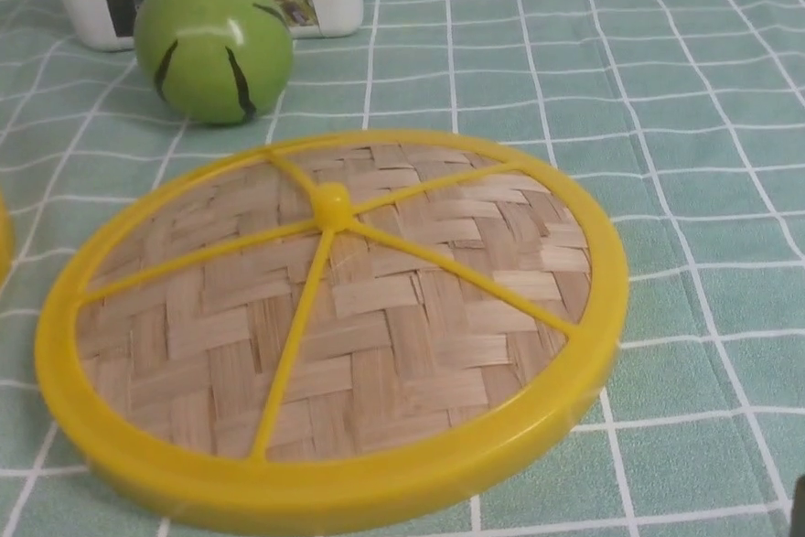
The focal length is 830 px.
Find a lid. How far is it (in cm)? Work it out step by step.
Location: (331, 329)
Edges: (43, 396), (627, 271)
Apparent size = √((627 - 43)² + (396 - 271)²) = 597 px
Physical size ≈ 20.1 cm
Depth = focal length × physical size / apparent size = 830 × 20.1 / 597 = 27.9 cm
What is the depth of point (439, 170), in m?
0.347
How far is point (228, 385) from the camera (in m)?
0.261
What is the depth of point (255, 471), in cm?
24.1
